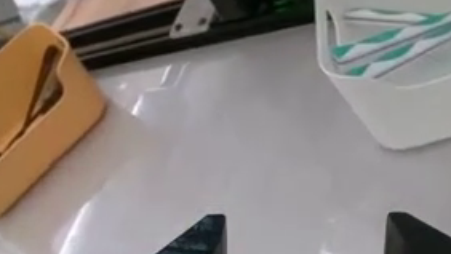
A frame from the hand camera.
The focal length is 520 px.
What's the 3D distance point [274, 27] to point [292, 238] in millimetres?
=> 234 millimetres
What's the 3D distance point [342, 229] to point [319, 186] in millimetres?
=> 41 millimetres
What's the 3D distance point [211, 154] to point [431, 216] in millimetres?
=> 193 millimetres
What's the camera's distance to point [274, 27] in millimetres?
=> 502 millimetres
the depth at point [342, 229] in millimetres?
=> 326 millimetres
Which sits in front relative to the camera, point [319, 186] or point [211, 154]?
=> point [319, 186]
